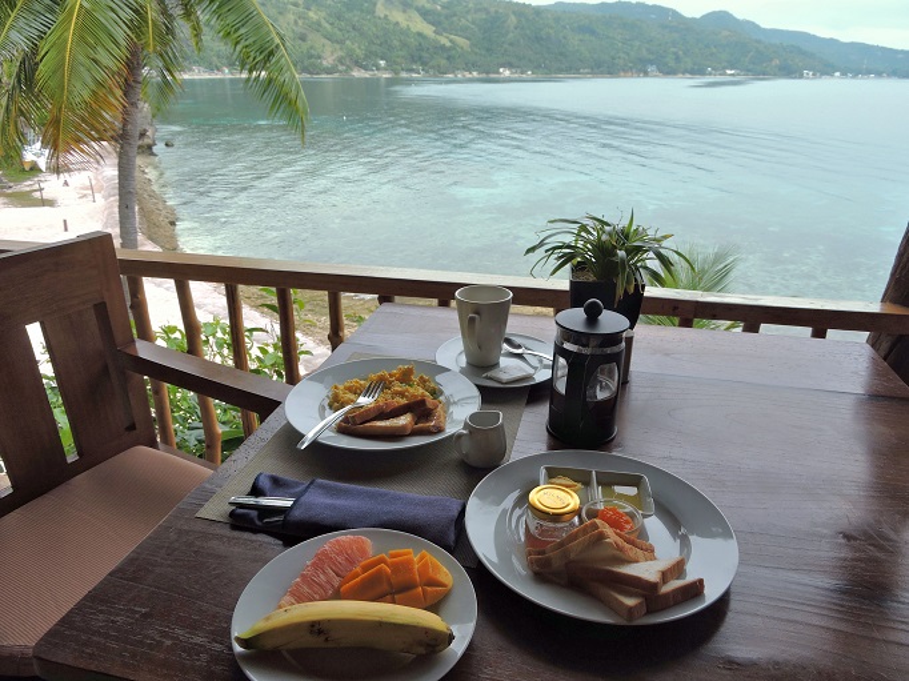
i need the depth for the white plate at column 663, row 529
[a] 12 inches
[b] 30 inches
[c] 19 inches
[b]

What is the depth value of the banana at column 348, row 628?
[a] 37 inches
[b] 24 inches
[b]

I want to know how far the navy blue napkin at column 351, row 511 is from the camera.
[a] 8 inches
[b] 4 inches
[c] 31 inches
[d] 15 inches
[c]

